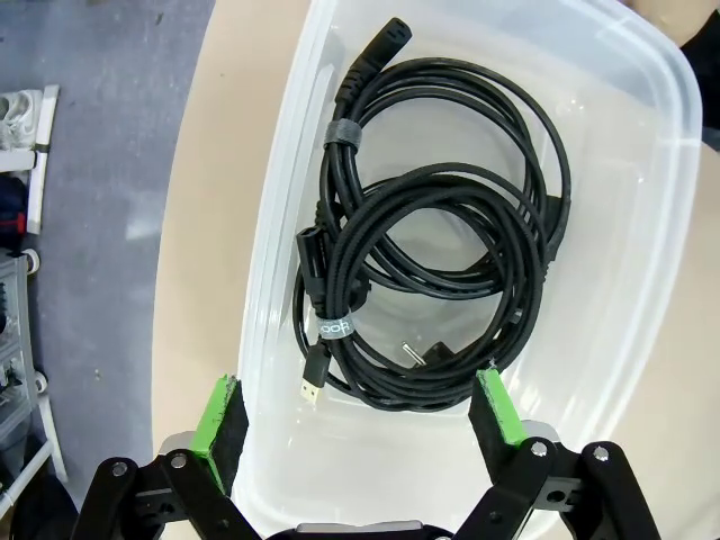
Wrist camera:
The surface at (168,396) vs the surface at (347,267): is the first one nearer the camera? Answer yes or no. No
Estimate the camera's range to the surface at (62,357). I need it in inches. 47.4 in
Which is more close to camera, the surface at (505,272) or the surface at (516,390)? The surface at (505,272)
